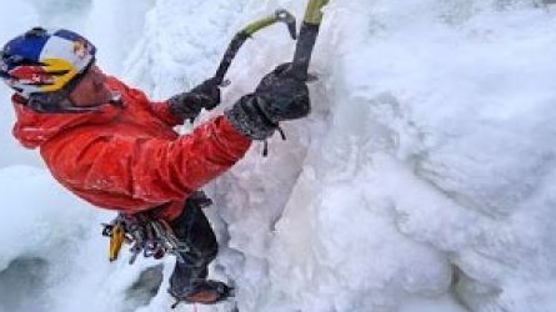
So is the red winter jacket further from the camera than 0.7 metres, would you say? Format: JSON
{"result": true}
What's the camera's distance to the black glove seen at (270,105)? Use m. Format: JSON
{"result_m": 1.4}
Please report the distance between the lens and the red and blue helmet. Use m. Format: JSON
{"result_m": 1.6}
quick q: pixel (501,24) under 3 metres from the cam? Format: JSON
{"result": true}
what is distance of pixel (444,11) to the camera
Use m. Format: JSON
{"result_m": 1.5}
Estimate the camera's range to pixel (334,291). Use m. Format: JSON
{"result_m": 1.5}
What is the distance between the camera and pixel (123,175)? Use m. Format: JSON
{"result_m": 1.5}
